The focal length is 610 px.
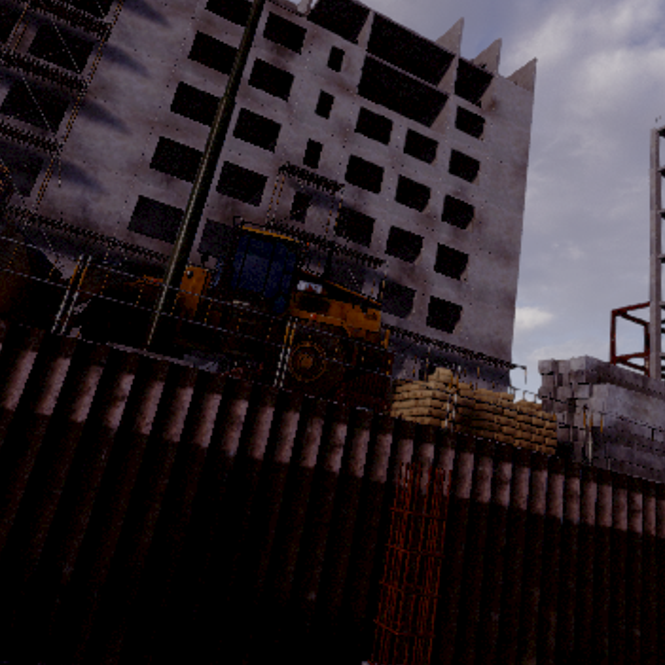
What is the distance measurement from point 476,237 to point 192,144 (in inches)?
844

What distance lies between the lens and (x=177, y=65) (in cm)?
3634

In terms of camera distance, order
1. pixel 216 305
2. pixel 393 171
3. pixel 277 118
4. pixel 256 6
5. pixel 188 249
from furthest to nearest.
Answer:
pixel 393 171
pixel 277 118
pixel 216 305
pixel 256 6
pixel 188 249

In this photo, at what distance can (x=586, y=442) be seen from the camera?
642 inches

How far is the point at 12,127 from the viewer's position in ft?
101

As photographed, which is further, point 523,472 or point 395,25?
point 395,25

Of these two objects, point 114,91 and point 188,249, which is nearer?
point 188,249

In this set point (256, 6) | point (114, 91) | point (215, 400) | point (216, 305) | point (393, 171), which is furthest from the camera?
point (393, 171)

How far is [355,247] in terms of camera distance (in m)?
39.9

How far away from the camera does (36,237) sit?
32.2m

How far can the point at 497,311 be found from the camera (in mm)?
44197

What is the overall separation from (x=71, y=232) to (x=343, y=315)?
22628 millimetres

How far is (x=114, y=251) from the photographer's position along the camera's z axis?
3365 centimetres

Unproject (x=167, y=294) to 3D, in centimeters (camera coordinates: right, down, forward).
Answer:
(-306, -77, 1153)

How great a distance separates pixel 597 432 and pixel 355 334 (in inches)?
251

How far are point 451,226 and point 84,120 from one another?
25210 mm

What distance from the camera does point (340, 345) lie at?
563 inches

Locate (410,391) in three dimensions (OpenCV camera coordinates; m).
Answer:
(1.94, 1.37, 15.20)

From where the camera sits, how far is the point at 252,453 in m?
11.2

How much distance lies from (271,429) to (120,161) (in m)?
27.9

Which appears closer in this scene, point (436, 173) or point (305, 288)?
point (305, 288)

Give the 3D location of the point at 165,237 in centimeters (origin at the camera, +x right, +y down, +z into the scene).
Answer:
(-1158, -678, 4245)

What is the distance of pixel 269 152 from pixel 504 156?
20.1 metres
